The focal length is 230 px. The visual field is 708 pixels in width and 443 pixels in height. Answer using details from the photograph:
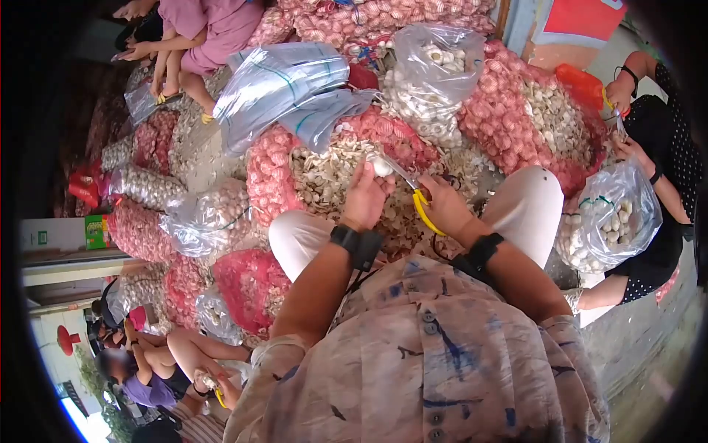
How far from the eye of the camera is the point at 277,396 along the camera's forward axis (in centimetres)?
16.3

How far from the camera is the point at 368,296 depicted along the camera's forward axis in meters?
0.33

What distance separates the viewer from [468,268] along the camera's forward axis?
14.53 inches

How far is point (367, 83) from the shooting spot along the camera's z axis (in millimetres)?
826

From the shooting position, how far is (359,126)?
696 mm

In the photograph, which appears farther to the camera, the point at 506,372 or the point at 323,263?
the point at 323,263

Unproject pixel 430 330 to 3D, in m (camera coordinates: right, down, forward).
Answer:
(0.060, 0.088, 0.195)

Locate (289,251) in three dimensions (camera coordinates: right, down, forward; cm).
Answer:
(-16.8, 3.3, 47.5)

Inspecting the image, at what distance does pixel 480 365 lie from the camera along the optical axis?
0.15 m

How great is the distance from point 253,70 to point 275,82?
4.71 inches

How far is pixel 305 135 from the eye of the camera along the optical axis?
58.5 cm

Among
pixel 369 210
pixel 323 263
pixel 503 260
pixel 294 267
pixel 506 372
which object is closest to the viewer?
pixel 506 372

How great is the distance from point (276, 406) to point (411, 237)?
67.5cm

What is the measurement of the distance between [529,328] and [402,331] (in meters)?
0.13

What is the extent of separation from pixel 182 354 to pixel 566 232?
4.890ft

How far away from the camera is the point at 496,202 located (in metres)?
0.42

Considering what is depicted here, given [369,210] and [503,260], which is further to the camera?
[369,210]

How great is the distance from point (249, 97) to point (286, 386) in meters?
1.06

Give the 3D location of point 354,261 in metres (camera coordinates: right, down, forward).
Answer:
(-0.021, 0.044, 0.390)

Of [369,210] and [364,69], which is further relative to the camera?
[364,69]

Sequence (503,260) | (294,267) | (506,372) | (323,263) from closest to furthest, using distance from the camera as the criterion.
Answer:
(506,372) → (503,260) → (323,263) → (294,267)

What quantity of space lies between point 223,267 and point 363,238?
109.9cm

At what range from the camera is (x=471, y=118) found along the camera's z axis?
2.053 feet
